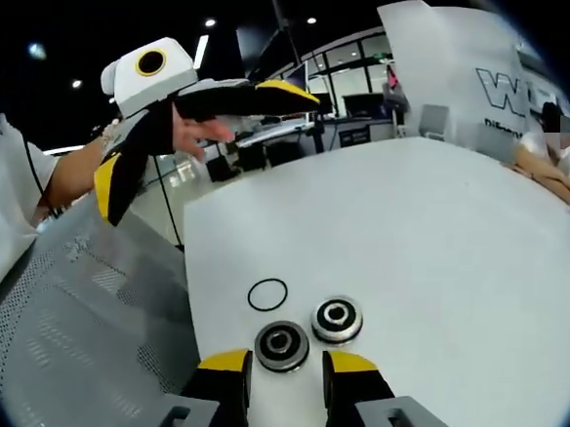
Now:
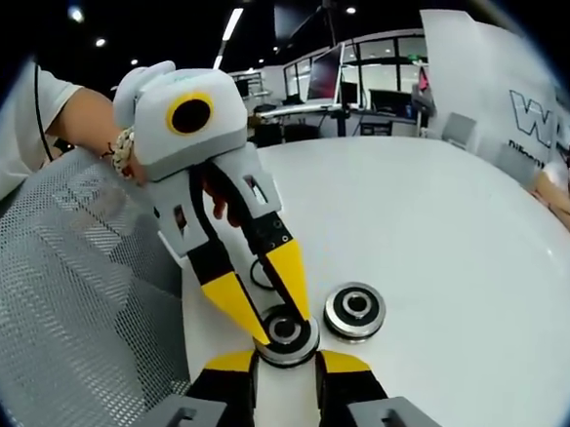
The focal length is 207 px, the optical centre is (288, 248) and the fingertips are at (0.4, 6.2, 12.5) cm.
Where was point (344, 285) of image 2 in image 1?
[325, 298]
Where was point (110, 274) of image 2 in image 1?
[126, 313]
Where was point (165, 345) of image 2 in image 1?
[183, 369]
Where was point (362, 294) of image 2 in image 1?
[340, 305]
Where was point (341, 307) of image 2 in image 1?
[323, 318]
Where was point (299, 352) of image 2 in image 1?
[292, 358]
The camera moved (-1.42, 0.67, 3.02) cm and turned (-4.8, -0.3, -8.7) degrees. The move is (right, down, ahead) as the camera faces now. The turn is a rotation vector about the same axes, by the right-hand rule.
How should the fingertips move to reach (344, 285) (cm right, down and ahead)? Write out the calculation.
In image 1: (325, 298)
Lens distortion: small
Without the rotation = (325, 298) rotated by (4.8, 0.3, 8.7) degrees = (319, 285)
Shift in x = 319 - 344 = -25 px
Pixels from centre = 319 - 288 = 31 px
Depth = (focal length * move right - pixels from centre * move ahead) / shift = (207 * (-1.42) - 31 * 3.02) / (-25) = (-293.94 - 93.62) / (-25) = -387.56 / (-25) = 15.5 cm
Right of the camera ~ 4.3 cm
Down from the camera ~ 2.9 cm
From the fingertips = (right, down, depth) - fingertips = (4.3, 2.9, 15.5) - (0.4, 6.2, 12.5) = (3.9, -3.3, 3.0) cm
Between the fingers? no
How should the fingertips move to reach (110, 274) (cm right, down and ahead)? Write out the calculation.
In image 1: (126, 313)
Lens distortion: large, but it has little effect on this depth
Without the rotation = (126, 313) rotated by (4.8, 0.3, 8.7) degrees = (124, 270)
Shift in x = 124 - 110 = 14 px
Pixels from centre = 124 - 288 = -164 px
Depth = (focal length * move right - pixels from centre * move ahead) / shift = (207 * (-1.42) - (-164) * 3.02) / 14 = (-293.94 - (-495.28)) / 14 = 201.34 / 14 = 14.4 cm
Right of the camera ~ -17.2 cm
Down from the camera ~ 2.5 cm
From the fingertips = (right, down, depth) - fingertips = (-17.2, 2.5, 14.4) - (0.4, 6.2, 12.5) = (-17.6, -3.7, 1.9) cm
Between the fingers? no
